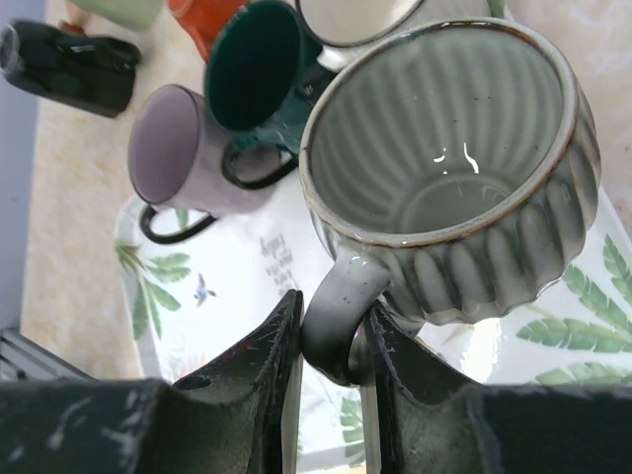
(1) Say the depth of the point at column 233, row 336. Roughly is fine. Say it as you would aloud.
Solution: forty centimetres
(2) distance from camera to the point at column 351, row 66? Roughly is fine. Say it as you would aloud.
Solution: sixteen centimetres
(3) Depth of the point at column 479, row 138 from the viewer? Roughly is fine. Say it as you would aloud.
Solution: seventeen centimetres
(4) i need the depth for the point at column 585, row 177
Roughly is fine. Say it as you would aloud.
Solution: twelve centimetres
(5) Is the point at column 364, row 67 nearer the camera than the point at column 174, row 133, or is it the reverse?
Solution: the point at column 364, row 67
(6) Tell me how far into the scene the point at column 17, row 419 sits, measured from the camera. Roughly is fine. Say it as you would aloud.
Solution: three centimetres
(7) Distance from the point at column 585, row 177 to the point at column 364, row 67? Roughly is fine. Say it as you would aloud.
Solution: nine centimetres
